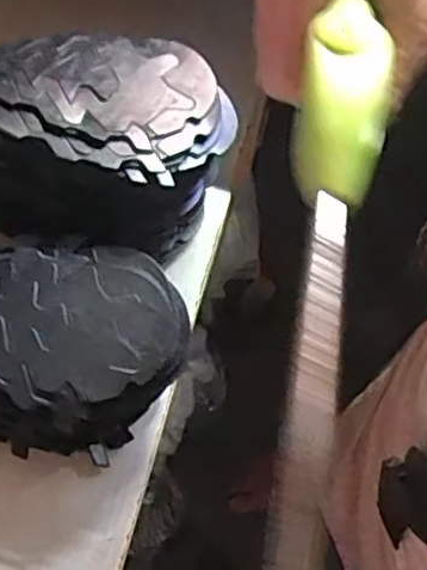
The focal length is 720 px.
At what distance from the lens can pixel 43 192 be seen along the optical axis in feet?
1.614

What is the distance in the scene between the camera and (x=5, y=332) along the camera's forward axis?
0.443m

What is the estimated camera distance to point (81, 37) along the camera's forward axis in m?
0.505

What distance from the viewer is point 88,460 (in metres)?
0.505

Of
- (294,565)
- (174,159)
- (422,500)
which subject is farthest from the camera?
(174,159)

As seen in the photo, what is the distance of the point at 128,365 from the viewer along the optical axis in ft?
1.456

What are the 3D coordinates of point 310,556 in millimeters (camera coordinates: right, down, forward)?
(24, 68, 178)

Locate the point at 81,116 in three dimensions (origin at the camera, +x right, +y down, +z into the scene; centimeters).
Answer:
(-8.3, -10.6, 46.6)

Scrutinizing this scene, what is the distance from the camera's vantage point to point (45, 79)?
0.470 m

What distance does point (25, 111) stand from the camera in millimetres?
465

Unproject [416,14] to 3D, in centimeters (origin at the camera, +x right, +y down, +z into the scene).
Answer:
(7.4, -9.8, 27.3)

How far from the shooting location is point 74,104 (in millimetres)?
469

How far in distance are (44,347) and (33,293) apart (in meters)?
0.036

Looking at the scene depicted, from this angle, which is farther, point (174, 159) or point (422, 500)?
point (174, 159)

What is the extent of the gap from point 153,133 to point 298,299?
868 mm

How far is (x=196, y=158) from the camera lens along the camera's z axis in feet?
1.579

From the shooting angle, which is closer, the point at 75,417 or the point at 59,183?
the point at 75,417

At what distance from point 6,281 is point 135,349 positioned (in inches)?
3.59

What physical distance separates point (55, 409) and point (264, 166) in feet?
2.426

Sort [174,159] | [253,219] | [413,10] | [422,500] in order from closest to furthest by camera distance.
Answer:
[413,10]
[422,500]
[174,159]
[253,219]

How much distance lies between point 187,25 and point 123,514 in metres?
0.495

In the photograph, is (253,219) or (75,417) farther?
(253,219)

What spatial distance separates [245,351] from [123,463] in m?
0.803
